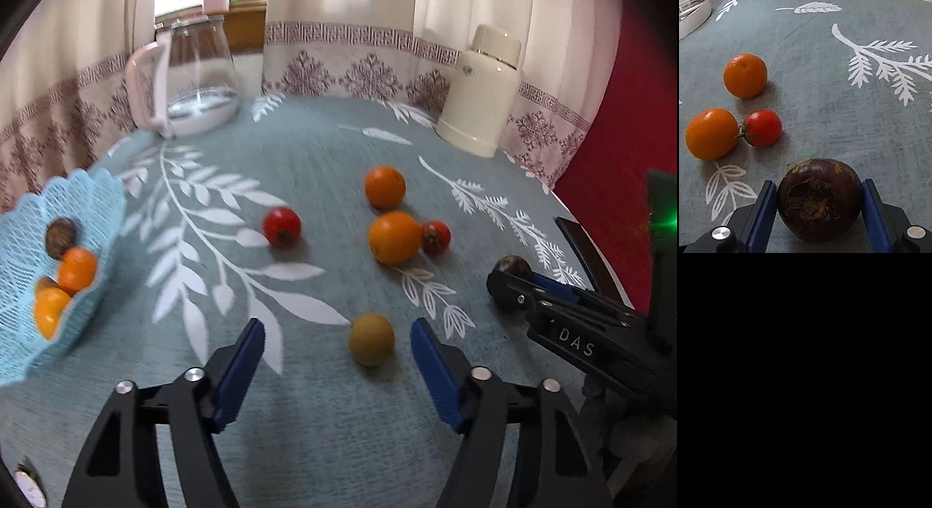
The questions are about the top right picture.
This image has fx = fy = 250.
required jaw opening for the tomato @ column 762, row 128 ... 29 mm
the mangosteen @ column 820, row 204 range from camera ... 107 mm
